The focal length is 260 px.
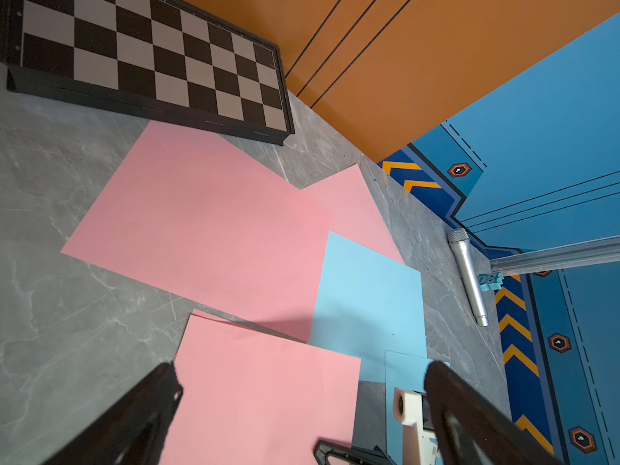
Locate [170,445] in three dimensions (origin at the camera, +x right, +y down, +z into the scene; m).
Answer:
(-0.134, 0.192, 0.249)

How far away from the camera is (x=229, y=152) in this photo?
1.218ft

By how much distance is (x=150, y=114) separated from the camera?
30.5 centimetres

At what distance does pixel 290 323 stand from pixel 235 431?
126 millimetres

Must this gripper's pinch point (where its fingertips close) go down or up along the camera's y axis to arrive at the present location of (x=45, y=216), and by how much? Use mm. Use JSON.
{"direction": "up", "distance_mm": 63}

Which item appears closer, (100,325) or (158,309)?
(100,325)

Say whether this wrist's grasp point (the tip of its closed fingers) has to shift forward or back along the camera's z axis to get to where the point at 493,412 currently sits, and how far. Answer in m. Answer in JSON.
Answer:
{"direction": "back", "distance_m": 0.023}

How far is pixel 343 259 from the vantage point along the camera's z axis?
0.455 meters

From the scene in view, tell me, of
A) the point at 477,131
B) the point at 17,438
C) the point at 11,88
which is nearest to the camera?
the point at 17,438

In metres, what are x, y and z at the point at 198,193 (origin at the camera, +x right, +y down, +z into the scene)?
(-0.142, -0.046, 0.329)

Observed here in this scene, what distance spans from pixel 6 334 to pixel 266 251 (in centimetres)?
25.1

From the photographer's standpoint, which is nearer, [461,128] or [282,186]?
[282,186]

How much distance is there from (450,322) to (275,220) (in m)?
0.484

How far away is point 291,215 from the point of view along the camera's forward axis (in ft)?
1.347

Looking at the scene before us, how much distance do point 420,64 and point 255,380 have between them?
501 millimetres

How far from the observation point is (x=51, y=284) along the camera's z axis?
22.7 cm

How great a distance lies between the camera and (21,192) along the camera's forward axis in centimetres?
22.9

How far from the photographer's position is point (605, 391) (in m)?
0.623

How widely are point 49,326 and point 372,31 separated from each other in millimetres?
517

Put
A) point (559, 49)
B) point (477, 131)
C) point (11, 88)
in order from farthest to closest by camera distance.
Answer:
point (477, 131) > point (559, 49) > point (11, 88)

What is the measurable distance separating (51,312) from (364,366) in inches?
15.43

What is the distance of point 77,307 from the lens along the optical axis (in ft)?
0.765

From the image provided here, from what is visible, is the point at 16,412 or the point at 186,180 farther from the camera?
the point at 186,180

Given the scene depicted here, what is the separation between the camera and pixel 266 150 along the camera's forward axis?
41.3cm

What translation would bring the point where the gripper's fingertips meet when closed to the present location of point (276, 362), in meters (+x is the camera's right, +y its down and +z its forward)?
(-0.041, 0.106, 0.237)

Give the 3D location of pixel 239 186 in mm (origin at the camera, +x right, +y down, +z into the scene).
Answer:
(-101, -60, 366)

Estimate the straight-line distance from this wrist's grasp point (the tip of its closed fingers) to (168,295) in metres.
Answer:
0.238
